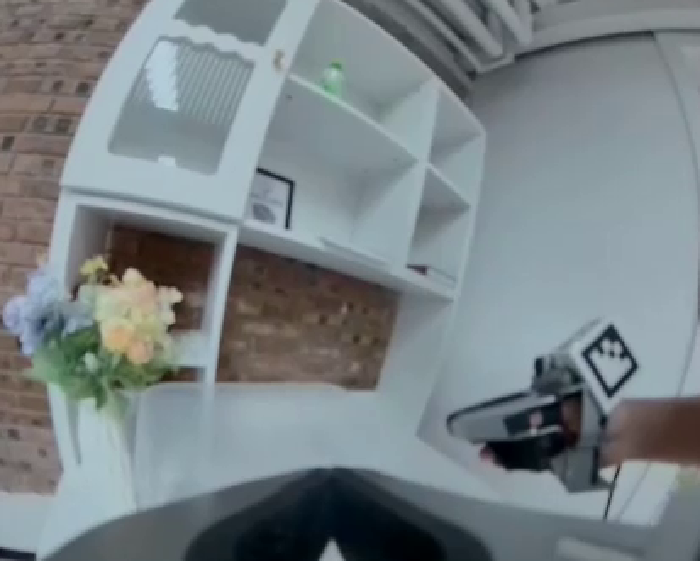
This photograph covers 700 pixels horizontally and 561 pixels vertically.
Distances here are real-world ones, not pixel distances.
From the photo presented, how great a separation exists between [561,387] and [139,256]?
2.795ft

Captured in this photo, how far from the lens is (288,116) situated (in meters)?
0.59

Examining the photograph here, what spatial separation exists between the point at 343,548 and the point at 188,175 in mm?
483

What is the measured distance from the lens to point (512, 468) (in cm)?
20.6

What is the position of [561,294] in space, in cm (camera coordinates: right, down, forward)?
(78.7, 1.1, 82.3)

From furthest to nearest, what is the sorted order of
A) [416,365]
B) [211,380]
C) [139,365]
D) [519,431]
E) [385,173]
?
[416,365] → [385,173] → [211,380] → [139,365] → [519,431]

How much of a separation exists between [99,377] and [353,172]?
834mm

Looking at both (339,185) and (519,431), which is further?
(339,185)

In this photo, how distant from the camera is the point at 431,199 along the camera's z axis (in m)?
0.90

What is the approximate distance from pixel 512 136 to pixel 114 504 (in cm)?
179.7

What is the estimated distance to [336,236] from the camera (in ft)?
2.72

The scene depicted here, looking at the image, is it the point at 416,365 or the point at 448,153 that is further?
the point at 448,153

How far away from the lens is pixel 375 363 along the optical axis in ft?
3.50

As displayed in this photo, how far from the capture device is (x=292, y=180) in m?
0.73

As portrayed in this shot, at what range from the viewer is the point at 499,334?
0.97 metres

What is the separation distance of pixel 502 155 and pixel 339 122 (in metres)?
0.96

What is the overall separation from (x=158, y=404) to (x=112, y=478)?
138mm

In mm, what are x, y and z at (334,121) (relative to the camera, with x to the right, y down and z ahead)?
(-31, -387, 596)

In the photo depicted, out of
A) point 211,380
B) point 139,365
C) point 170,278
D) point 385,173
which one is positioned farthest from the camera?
point 385,173

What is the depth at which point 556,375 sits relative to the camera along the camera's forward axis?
203 mm

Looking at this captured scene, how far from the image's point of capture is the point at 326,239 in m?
0.52

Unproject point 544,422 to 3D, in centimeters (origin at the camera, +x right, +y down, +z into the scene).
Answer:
(18.0, 11.7, 17.7)
